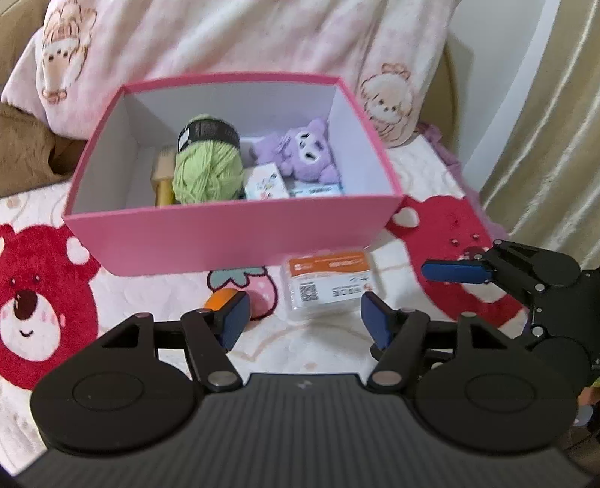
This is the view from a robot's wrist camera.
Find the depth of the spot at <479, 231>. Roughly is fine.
The camera is 14 inches from the spot at <479, 231>.

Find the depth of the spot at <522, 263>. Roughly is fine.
The camera is 6 inches from the spot at <522, 263>.

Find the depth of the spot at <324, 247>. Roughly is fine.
The camera is 11 inches from the spot at <324, 247>.

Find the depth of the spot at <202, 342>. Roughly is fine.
The camera is 3 inches from the spot at <202, 342>.

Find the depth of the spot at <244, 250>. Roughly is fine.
The camera is 10 inches from the spot at <244, 250>.

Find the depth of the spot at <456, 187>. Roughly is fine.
The camera is 16 inches from the spot at <456, 187>.

